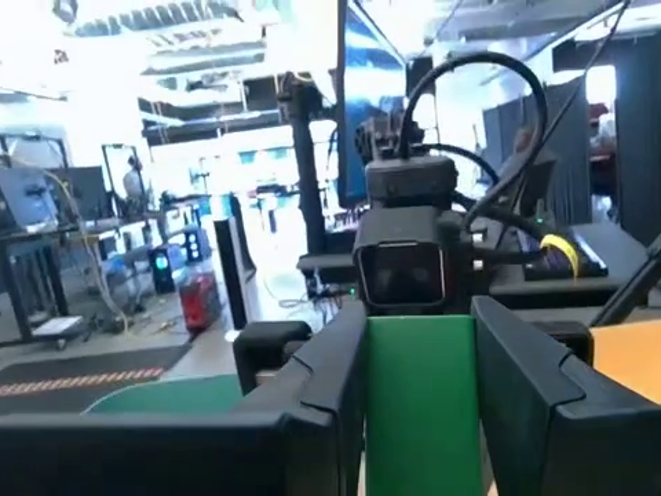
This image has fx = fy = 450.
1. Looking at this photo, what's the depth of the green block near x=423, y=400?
0.3 feet
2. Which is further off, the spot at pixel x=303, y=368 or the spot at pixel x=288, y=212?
the spot at pixel x=288, y=212
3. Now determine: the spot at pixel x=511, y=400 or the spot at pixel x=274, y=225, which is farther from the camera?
the spot at pixel x=274, y=225
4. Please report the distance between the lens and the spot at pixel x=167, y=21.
14.0 feet
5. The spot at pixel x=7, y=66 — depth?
14.5 feet
